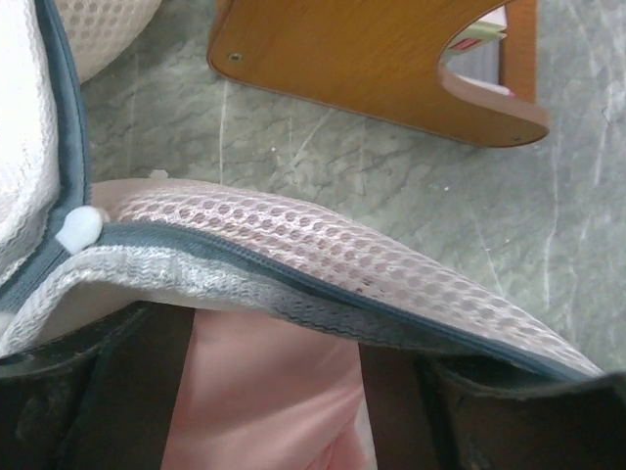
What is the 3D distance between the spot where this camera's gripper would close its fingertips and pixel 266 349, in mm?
36

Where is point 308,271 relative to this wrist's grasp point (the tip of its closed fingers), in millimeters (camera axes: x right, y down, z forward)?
(13, -11, -68)

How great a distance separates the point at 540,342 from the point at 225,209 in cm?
6.5

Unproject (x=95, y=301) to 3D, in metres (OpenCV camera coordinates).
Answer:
(-0.048, 0.015, 0.091)

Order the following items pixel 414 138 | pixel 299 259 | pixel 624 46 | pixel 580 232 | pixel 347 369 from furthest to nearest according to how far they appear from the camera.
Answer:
pixel 624 46 > pixel 580 232 > pixel 414 138 > pixel 347 369 > pixel 299 259

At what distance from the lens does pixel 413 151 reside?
0.241 m

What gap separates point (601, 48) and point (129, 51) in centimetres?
34.0

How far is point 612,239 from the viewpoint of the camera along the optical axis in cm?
31.7

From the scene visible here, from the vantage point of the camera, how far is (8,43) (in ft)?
0.302

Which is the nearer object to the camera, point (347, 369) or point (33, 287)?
point (33, 287)

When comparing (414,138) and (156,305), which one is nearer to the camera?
(156,305)

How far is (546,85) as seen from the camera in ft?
0.978

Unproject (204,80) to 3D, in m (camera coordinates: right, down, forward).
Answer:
(-0.050, -0.071, 0.191)

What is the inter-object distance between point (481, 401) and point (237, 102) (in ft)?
0.592

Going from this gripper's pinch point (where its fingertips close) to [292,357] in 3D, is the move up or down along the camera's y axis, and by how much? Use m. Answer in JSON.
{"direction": "down", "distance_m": 0.033}

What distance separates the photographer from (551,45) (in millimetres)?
304

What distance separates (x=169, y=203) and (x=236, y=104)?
119 mm

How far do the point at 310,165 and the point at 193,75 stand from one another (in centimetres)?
6.9

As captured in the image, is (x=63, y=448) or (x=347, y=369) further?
(x=347, y=369)

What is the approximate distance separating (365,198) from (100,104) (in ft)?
0.434

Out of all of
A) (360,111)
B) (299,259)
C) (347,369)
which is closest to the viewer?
(299,259)

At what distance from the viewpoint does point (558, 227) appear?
0.954 feet

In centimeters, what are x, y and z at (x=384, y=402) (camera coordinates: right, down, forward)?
(1.4, 3.3, 8.4)

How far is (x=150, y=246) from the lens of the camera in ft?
0.270

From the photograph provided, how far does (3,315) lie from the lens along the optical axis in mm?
84

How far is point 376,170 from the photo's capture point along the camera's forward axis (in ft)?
0.751

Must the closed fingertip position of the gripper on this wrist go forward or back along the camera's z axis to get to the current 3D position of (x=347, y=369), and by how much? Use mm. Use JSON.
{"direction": "forward", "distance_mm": 46}
